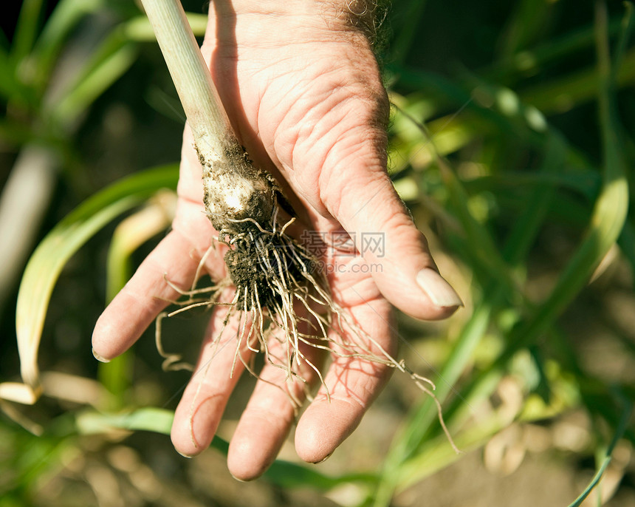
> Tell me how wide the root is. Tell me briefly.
The root is roughly 8.7cm across.
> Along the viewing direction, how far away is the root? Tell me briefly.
The distance between the lens and the root is 22.8cm.
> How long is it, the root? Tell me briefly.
The longest measurement of the root is around 12.5cm.
